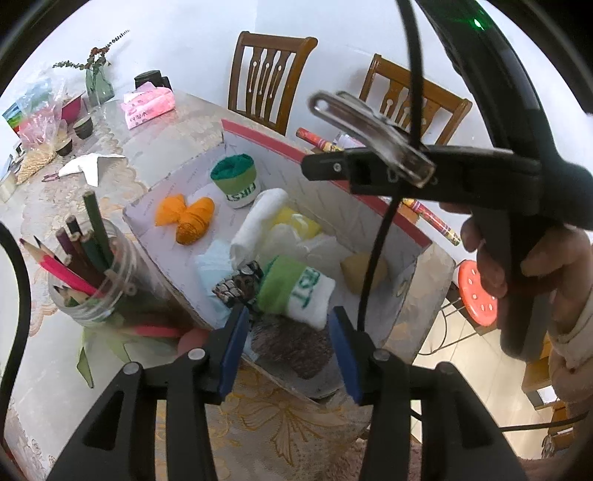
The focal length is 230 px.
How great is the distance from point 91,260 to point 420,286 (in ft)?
1.061

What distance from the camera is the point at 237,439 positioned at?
0.482 ft

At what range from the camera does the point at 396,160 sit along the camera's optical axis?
0.065 meters

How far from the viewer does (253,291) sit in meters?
0.165

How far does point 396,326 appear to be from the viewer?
22.1 centimetres

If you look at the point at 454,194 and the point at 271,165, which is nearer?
the point at 454,194

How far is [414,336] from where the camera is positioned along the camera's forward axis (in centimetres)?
21.6

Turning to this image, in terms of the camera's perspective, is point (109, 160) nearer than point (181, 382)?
No

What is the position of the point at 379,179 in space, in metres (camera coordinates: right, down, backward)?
(0.036, -0.028, -0.079)

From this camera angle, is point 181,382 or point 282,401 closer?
point 181,382

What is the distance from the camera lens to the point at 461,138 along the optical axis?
601mm

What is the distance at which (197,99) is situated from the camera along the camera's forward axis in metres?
0.495

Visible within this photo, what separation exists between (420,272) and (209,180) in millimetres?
315

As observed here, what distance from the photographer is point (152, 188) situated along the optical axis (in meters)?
0.224

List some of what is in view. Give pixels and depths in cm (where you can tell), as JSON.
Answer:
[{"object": "open cardboard box", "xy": [333, 212], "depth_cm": 23.7}, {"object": "green sock roll", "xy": [237, 181], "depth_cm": 23.9}, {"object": "orange roll", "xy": [193, 218], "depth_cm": 23.1}, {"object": "green-and-white rolled sock", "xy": [297, 292], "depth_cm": 14.3}, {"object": "yellow sponge", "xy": [297, 222]}, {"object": "white rolled towel", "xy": [259, 218], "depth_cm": 18.8}]

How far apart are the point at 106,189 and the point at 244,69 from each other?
936 millimetres

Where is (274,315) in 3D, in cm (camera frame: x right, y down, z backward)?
(-0.8, 4.5, -15.8)

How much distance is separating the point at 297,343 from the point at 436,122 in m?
0.910
